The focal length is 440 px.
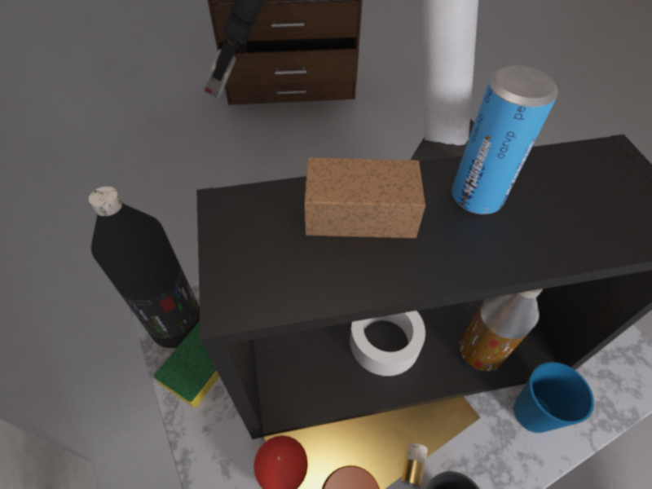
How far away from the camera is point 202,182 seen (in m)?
1.810

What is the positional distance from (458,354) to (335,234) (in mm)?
378

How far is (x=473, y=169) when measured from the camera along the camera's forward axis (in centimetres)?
40.0

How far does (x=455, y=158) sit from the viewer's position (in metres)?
0.488

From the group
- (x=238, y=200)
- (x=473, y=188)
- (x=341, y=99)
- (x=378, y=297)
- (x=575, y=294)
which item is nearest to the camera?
(x=378, y=297)

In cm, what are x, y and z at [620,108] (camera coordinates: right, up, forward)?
(144.0, 66.3, 213.8)

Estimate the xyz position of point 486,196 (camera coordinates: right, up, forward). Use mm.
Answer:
(152, 45, 414)

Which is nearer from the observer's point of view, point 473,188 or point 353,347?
point 473,188

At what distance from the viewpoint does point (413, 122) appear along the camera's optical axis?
2057mm

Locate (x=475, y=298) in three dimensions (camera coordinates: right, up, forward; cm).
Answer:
(13.6, -4.9, 39.6)

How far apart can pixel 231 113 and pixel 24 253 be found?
1.042 metres

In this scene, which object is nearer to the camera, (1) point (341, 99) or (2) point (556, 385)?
(2) point (556, 385)

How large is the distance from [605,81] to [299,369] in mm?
2434

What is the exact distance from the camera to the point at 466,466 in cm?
60.8

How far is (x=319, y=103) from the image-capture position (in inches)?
84.12

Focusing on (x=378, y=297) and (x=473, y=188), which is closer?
(x=378, y=297)

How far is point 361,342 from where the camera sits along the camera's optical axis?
0.646 m

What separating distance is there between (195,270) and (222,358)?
3.991 feet

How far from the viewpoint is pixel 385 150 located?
1939mm

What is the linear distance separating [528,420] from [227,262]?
485mm

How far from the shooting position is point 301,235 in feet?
1.379

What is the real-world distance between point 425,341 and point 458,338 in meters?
0.055

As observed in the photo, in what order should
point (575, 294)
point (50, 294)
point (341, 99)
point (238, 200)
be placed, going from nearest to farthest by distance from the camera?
point (238, 200) → point (575, 294) → point (50, 294) → point (341, 99)
